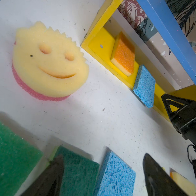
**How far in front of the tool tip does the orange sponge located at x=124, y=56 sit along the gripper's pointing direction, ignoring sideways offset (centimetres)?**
About 24.8 centimetres

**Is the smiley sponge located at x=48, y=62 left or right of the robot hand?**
Left

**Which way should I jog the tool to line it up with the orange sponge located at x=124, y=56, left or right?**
Right

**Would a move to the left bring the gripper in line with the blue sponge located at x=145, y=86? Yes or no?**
No

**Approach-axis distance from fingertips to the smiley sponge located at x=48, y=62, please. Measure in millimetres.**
About 92 millimetres

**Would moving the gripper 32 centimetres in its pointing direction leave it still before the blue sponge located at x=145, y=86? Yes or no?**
No

